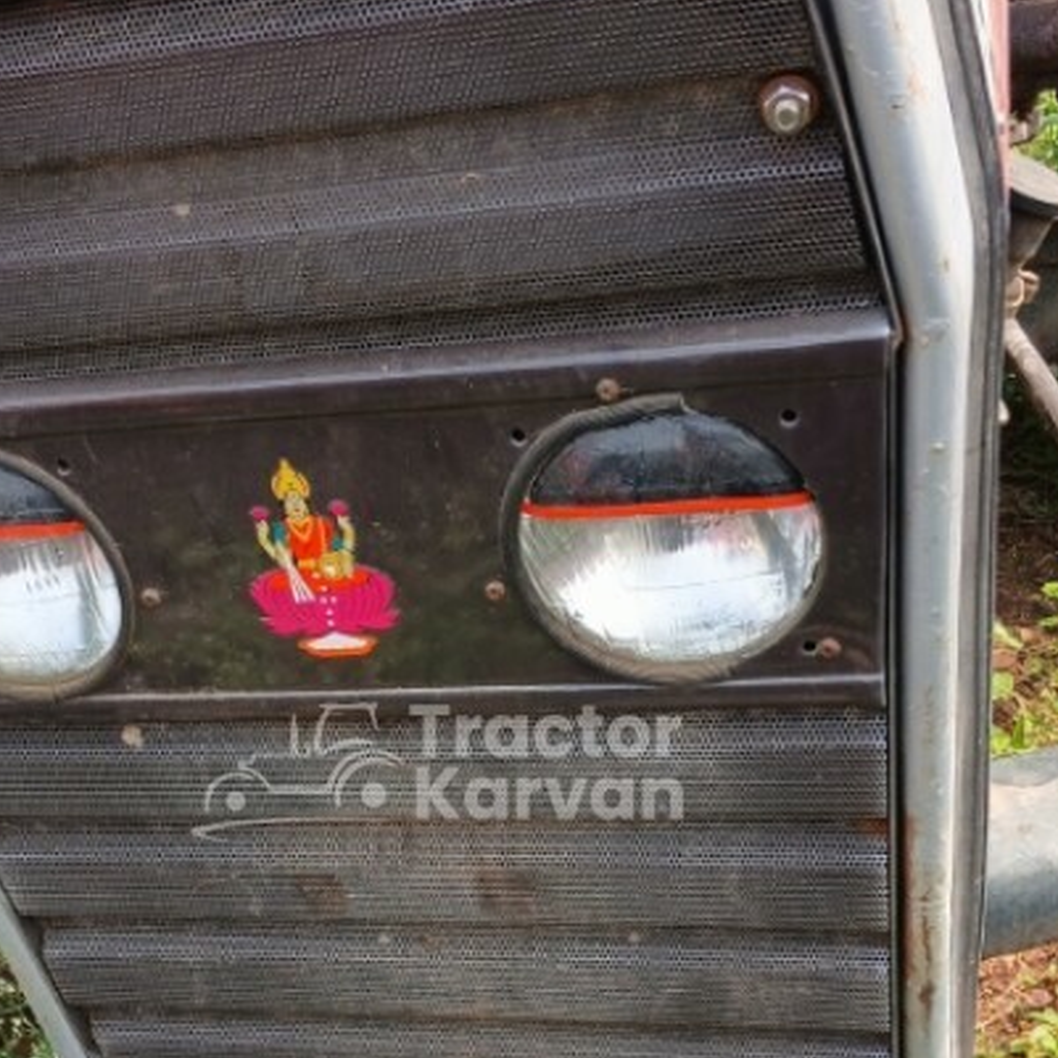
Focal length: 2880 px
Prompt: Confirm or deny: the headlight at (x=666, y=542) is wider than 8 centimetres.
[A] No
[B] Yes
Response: B

